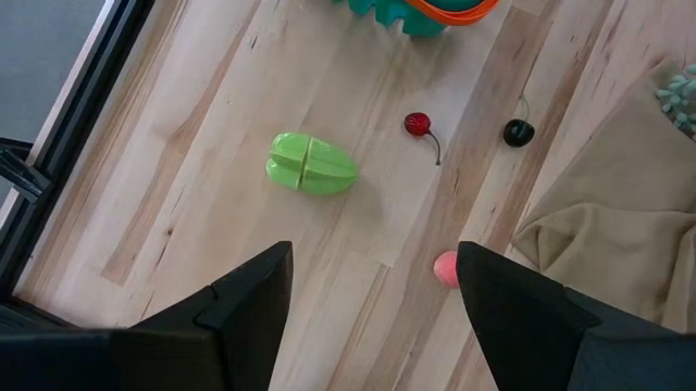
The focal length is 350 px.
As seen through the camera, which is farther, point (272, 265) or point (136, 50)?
point (136, 50)

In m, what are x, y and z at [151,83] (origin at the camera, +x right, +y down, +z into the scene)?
(-0.192, -0.111, 0.336)

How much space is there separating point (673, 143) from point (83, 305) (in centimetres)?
57.1

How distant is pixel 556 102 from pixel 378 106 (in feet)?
0.550

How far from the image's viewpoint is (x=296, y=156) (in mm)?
290

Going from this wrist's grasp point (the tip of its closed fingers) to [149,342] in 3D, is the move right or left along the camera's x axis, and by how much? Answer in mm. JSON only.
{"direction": "left", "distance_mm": 33}

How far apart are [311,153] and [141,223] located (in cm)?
17.9

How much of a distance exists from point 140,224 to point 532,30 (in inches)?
16.33

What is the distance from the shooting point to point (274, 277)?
0.084 m

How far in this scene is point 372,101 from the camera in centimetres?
33.2

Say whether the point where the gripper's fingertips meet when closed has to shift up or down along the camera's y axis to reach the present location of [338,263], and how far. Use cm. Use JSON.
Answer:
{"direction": "down", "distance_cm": 4.1}

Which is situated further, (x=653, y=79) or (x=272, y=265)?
(x=653, y=79)

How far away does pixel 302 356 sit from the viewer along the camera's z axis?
0.323 m

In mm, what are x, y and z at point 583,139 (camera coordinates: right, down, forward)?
(219, -56, 328)

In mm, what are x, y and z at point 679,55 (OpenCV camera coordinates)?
(311, -135, 330)

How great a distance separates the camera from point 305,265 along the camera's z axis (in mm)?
326

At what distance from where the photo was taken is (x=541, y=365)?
69 millimetres

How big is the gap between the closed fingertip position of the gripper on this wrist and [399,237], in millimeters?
220

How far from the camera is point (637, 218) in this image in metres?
0.313

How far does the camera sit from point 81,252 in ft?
1.081

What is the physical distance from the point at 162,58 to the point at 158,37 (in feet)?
0.070

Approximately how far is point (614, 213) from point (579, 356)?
1.064ft

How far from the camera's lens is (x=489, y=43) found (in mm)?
333

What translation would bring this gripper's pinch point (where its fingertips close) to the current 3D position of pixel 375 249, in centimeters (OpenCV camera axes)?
(1.3, 2.8, 21.7)
